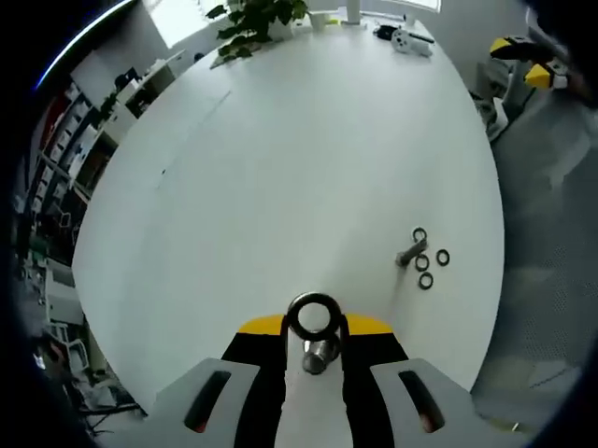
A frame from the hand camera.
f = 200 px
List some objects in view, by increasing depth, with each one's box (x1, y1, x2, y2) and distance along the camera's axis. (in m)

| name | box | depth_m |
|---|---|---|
| metal bolt | [303, 338, 340, 375] | 0.118 |
| metal bolt | [395, 238, 428, 268] | 0.188 |

